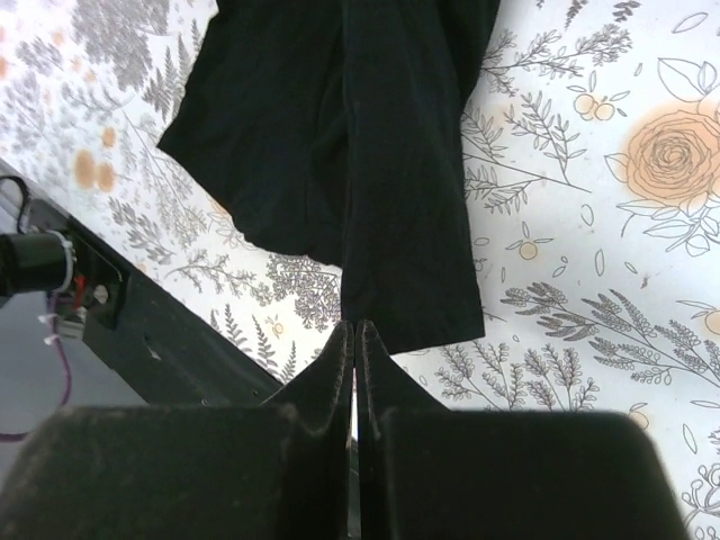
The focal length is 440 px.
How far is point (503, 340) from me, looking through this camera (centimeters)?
Around 24.7 cm

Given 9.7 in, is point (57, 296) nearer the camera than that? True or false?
False

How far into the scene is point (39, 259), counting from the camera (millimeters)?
Around 436 mm

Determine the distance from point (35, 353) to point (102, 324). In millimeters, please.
Around 177 mm

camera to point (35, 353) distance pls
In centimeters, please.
Around 55.4 cm

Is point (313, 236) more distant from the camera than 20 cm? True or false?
True

